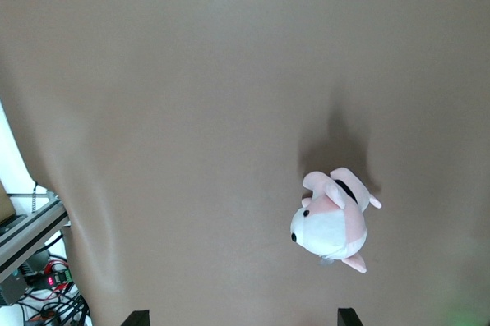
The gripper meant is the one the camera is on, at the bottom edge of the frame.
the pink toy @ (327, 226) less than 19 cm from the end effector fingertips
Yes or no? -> No
